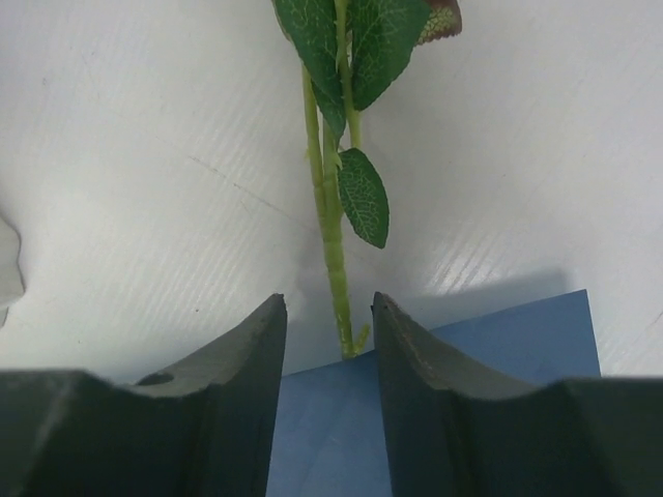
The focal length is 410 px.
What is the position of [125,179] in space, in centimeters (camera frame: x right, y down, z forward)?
(-8.6, -3.1, 16.7)

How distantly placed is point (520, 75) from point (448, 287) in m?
0.080

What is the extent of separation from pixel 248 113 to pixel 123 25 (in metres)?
0.059

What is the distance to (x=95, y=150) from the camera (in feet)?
0.544

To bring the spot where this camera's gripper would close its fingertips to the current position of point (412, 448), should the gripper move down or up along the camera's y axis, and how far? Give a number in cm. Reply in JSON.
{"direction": "down", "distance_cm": 1.9}

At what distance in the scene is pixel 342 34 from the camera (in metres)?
0.109

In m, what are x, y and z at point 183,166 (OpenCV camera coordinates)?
(-0.060, -0.035, 0.162)

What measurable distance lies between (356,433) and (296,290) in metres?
0.069

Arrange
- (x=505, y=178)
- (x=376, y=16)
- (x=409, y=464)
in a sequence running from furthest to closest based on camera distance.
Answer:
(x=505, y=178), (x=376, y=16), (x=409, y=464)

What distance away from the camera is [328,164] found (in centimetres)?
12.6

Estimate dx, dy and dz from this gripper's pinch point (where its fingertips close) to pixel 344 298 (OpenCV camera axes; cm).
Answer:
(0.6, 0.0, 1.1)

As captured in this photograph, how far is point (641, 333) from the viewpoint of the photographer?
152 millimetres

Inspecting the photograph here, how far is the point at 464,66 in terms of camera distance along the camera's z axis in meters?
0.142

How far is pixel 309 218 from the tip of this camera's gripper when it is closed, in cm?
3.4

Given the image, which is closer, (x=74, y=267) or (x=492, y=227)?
(x=492, y=227)

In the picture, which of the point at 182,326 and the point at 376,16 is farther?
the point at 182,326

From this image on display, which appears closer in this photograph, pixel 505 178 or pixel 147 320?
pixel 505 178

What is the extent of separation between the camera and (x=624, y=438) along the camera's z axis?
0.099 ft

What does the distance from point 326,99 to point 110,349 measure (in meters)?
0.150

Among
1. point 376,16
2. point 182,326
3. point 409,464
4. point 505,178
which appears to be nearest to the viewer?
point 409,464

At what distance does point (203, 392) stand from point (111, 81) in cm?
15.0

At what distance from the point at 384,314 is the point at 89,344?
0.145 meters

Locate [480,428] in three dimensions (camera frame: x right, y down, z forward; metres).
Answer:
(0.018, 0.021, 0.048)

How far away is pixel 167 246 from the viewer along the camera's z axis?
17.0 centimetres

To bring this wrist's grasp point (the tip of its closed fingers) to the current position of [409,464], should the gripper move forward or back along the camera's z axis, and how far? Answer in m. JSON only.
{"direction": "back", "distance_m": 0.070}

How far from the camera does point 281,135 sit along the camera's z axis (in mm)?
155

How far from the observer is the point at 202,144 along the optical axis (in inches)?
6.29
